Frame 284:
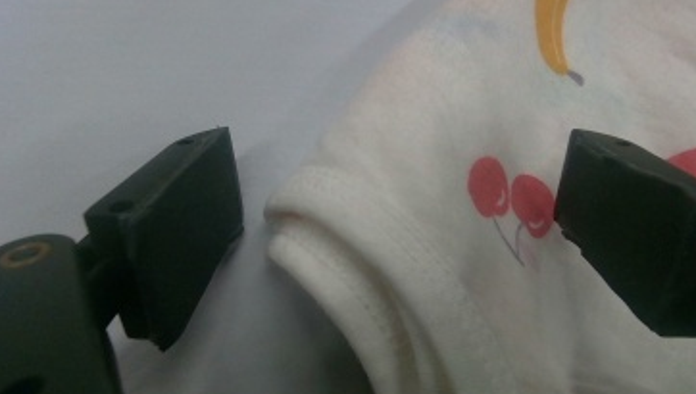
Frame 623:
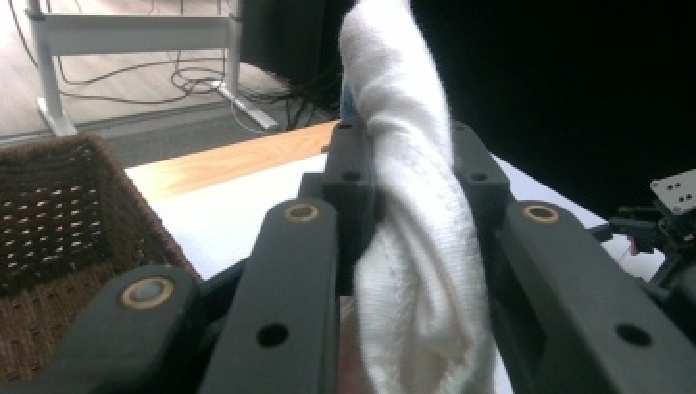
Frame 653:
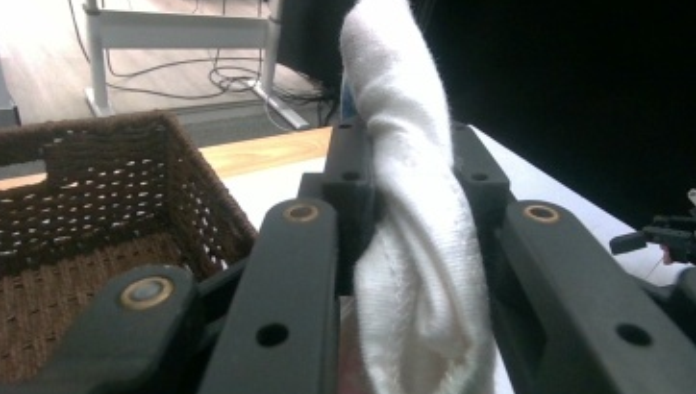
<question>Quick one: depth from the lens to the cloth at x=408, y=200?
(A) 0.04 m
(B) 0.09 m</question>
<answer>(B) 0.09 m</answer>
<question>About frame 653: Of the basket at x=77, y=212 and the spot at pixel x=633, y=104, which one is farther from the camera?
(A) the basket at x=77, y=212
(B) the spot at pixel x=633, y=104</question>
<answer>(B) the spot at pixel x=633, y=104</answer>
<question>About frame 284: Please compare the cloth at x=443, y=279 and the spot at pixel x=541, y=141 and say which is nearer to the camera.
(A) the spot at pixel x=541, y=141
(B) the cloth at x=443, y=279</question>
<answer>(B) the cloth at x=443, y=279</answer>
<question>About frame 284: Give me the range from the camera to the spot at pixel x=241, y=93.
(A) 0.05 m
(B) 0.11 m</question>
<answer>(B) 0.11 m</answer>
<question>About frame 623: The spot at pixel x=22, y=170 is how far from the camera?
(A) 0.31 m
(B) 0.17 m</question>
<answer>(A) 0.31 m</answer>
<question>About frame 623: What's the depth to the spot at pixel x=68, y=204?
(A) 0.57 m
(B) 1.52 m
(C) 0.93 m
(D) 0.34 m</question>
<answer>(D) 0.34 m</answer>
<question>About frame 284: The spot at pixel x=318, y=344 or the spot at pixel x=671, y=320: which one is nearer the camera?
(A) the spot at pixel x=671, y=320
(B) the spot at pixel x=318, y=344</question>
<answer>(A) the spot at pixel x=671, y=320</answer>
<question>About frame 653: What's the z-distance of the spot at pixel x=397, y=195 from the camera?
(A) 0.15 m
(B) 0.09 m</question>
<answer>(B) 0.09 m</answer>
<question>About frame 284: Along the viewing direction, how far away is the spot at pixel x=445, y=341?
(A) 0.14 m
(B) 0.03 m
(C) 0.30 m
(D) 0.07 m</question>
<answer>(D) 0.07 m</answer>
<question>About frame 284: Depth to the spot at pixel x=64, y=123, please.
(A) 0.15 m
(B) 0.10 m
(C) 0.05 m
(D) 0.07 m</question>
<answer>(B) 0.10 m</answer>
